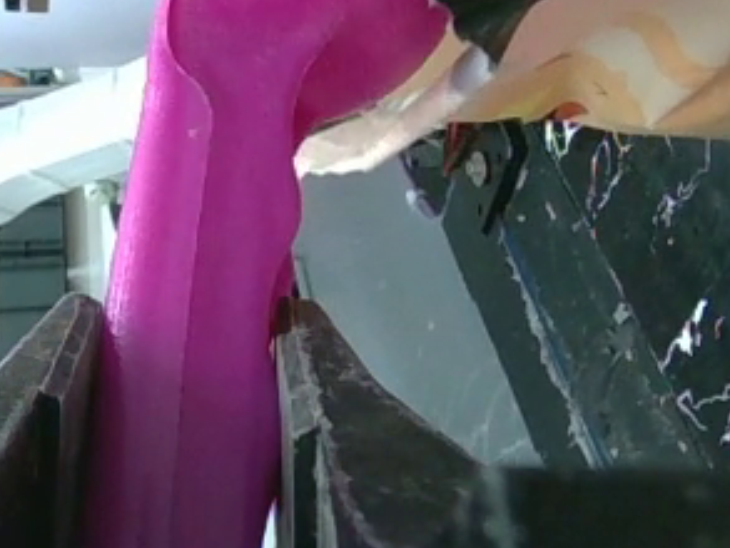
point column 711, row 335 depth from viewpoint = 42.7 centimeters
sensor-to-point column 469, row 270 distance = 64.7 centimeters
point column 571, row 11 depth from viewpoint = 20.6 centimeters
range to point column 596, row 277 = 51.2 centimeters
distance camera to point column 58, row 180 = 65.9 centimeters
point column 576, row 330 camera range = 53.3 centimeters
